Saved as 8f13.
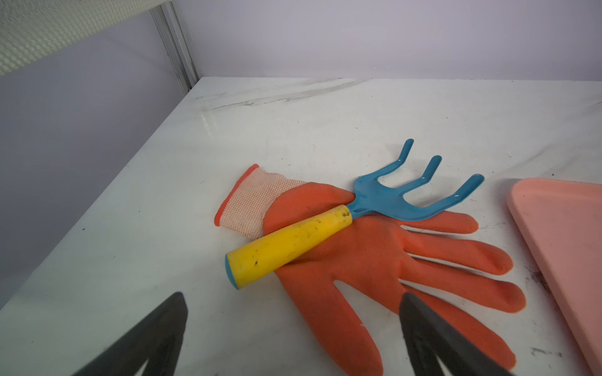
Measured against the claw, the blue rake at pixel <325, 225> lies right.
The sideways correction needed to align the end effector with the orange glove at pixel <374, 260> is 2.2 inches right.
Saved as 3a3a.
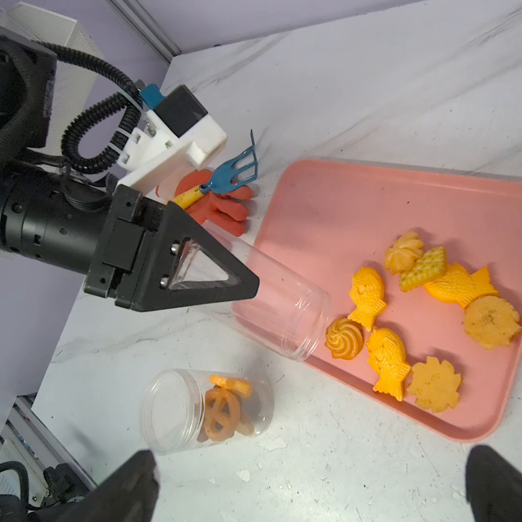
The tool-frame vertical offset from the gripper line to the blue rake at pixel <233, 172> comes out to 0.4 inches up.
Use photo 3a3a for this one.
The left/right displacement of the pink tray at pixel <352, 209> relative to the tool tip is 1.9 inches right.
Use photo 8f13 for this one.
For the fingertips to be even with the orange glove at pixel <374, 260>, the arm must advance 2.0 inches.
